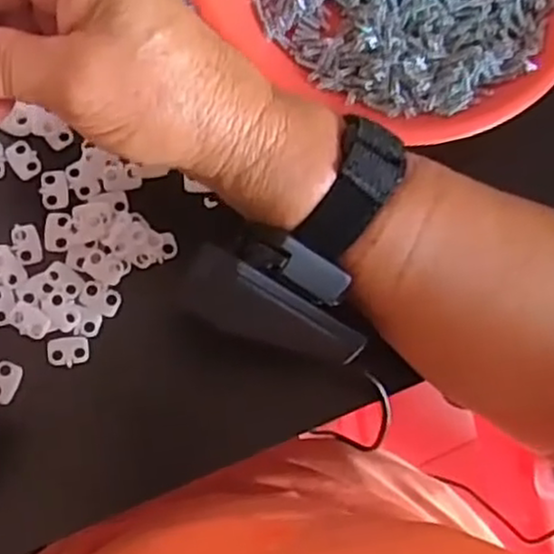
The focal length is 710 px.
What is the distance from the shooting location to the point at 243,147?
0.849 feet

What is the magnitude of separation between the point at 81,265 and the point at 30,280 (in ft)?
0.080

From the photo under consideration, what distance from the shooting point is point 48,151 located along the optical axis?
330 mm

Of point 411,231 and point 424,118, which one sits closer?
point 411,231

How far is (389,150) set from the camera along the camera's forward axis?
280 millimetres

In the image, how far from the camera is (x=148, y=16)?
0.235 m

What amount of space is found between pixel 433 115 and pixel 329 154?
104 mm

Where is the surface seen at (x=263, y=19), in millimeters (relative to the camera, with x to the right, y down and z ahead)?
(-9, -125, 360)

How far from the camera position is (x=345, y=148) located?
270 mm

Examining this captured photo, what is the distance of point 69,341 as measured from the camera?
0.311m

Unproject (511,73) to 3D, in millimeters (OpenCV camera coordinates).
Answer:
(104, -93, 362)

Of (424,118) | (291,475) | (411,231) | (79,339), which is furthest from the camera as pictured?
(291,475)

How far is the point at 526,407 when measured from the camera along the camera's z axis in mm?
303

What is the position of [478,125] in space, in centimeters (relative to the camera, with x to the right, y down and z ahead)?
(8.6, -6.7, 34.9)

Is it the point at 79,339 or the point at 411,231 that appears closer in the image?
the point at 411,231

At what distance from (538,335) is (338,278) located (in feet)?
0.242

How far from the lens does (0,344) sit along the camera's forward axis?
0.306 m

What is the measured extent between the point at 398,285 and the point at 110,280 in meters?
0.127

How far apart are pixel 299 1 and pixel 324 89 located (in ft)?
0.154

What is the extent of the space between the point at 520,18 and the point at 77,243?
236mm

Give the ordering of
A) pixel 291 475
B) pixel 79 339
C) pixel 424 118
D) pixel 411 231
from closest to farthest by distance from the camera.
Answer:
pixel 411 231
pixel 79 339
pixel 424 118
pixel 291 475

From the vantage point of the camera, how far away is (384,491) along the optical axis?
40.3 cm
